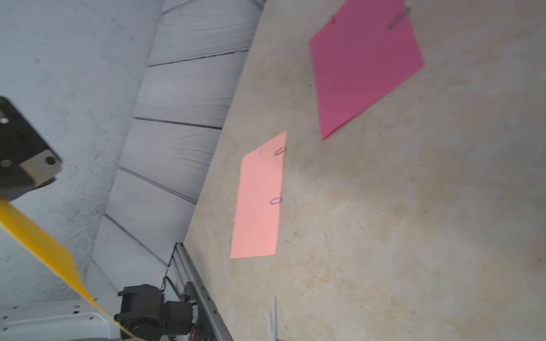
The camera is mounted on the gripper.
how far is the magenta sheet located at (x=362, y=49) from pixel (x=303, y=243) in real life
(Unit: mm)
256 millimeters.
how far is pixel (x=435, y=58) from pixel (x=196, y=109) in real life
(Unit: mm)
587 millimeters.
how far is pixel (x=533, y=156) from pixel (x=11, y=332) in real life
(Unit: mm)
647 millimeters.
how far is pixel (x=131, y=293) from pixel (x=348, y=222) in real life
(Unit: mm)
410 millimeters.
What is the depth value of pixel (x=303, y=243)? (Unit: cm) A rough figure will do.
34 centimeters.
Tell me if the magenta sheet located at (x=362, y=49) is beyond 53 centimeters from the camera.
No.
